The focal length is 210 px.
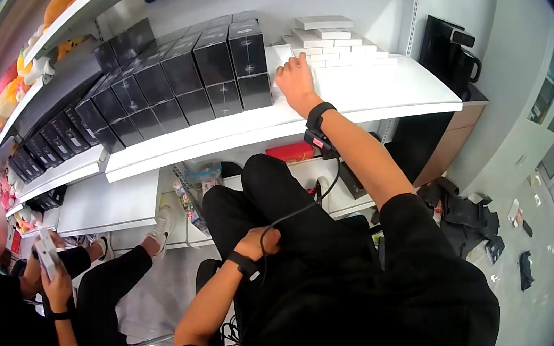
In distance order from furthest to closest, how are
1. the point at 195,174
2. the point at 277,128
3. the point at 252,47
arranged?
1. the point at 195,174
2. the point at 277,128
3. the point at 252,47

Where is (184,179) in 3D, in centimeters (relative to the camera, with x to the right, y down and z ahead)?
(-51.2, 3.3, 110.5)

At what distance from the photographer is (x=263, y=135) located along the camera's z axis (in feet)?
1.652

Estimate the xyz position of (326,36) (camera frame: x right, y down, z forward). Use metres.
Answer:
(0.158, -0.432, 0.561)

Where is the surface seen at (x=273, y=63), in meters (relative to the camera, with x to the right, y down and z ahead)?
(-0.008, -0.297, 0.522)

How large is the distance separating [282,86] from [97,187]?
972mm

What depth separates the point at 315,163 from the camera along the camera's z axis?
3.897 feet

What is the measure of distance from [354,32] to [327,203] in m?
0.800

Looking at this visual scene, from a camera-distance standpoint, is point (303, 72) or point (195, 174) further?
point (195, 174)

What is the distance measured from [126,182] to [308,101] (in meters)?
0.831

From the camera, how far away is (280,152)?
121.1 centimetres

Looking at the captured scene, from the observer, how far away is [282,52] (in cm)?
53.6

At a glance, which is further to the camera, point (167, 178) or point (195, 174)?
point (195, 174)

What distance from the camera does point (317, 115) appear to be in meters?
0.378

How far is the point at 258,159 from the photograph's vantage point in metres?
0.608

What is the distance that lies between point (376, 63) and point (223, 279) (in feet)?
2.739

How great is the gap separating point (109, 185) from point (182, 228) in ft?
1.460

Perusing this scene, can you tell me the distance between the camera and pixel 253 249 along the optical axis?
1.402ft

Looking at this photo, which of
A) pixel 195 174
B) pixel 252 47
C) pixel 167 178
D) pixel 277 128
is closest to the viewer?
pixel 252 47

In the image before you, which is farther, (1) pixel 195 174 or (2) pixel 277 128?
(1) pixel 195 174

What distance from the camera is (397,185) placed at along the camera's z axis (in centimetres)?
25.3

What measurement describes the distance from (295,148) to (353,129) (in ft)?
2.895

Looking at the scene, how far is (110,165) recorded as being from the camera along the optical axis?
48.4 cm
